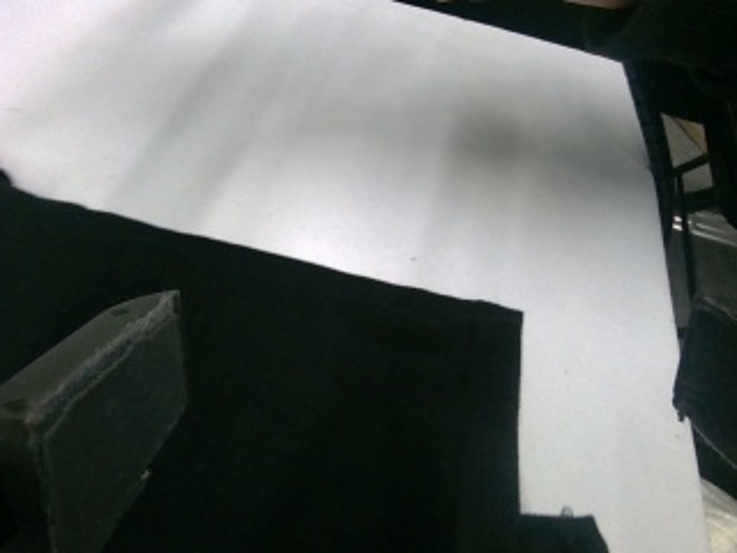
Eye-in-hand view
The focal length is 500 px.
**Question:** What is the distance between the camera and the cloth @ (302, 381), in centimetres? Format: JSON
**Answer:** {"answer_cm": 17.7}

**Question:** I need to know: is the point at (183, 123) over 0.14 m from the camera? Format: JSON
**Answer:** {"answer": true}

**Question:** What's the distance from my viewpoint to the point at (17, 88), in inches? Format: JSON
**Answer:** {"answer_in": 9.6}

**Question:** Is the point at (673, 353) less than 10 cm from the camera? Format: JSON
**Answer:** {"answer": false}

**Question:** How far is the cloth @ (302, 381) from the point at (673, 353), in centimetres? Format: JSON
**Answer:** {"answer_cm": 15.8}

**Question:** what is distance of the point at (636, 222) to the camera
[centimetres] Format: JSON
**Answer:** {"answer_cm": 25.2}

